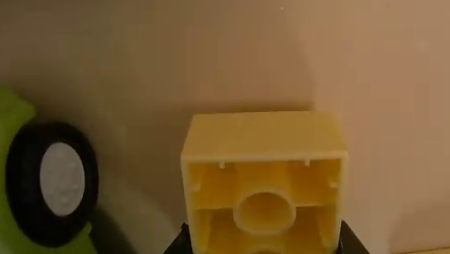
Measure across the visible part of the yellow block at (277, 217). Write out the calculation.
Physical size ~ 3.3 cm
Edges: (187, 218), (340, 217)
Size in the image = sqrt((340 - 187)**2 + (218 - 217)**2) = 153 px
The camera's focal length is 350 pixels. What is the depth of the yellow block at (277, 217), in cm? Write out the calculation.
Depth = focal length * physical size / size in the image = 350 * 3.3 / 153 = 7.5 cm
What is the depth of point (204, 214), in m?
0.081
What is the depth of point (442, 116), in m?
0.091
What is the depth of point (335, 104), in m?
0.090
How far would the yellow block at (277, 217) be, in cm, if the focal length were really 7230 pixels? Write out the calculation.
Depth = focal length * physical size / size in the image = 7230 * 3.3 / 153 = 155.9 cm
